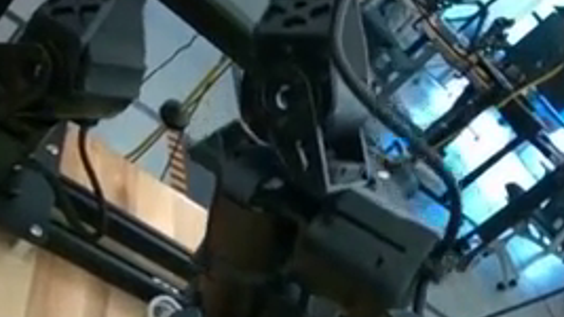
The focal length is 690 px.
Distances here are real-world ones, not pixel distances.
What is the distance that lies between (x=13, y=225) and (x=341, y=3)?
0.279 m

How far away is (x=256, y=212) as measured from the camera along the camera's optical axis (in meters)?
0.375

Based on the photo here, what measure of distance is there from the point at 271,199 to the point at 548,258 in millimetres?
4805

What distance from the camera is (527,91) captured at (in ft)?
14.991

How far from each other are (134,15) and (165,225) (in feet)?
0.884

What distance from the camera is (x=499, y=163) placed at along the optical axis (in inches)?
189.46

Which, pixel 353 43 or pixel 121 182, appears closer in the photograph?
pixel 353 43

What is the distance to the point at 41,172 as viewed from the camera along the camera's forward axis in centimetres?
51.9

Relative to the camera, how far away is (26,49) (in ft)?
1.407

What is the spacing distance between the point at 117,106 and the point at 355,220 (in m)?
0.196

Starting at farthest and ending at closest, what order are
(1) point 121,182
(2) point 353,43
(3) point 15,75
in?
(1) point 121,182, (3) point 15,75, (2) point 353,43

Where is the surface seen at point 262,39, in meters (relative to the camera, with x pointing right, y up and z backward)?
(-0.011, 0.062, -0.371)

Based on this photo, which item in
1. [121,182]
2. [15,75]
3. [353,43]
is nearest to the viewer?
[353,43]

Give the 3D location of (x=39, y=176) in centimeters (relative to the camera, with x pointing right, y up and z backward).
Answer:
(-18.9, -1.4, -52.1)

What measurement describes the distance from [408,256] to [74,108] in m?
0.239

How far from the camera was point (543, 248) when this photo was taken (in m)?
4.615

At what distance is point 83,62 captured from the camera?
42.1 cm

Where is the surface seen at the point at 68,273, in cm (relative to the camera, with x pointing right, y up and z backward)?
(-16.7, -9.0, -52.0)

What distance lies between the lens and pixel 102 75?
43.7 cm

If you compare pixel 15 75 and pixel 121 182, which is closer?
pixel 15 75

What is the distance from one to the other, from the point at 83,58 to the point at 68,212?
16.5cm

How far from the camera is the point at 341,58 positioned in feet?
1.185
